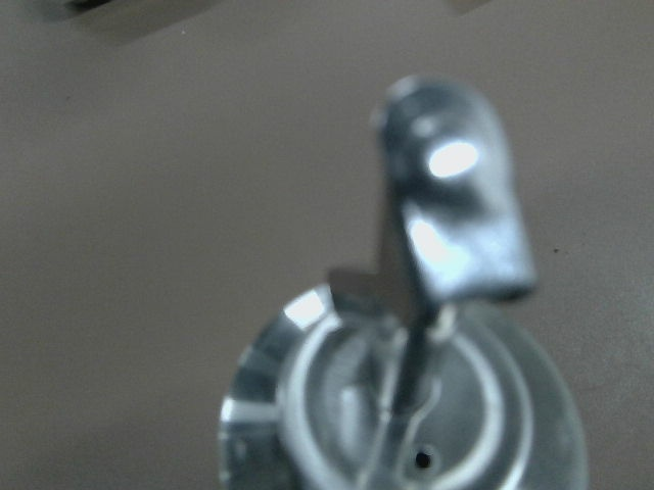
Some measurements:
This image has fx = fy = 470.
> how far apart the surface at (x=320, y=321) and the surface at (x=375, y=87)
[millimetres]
About 165mm.
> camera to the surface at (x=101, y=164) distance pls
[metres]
Approximately 0.322m.
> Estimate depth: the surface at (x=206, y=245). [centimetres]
Somewhere near 29.5cm.
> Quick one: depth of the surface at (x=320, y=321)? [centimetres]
About 25.7cm.
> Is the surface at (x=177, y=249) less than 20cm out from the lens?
no
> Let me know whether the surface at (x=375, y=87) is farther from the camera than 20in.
no
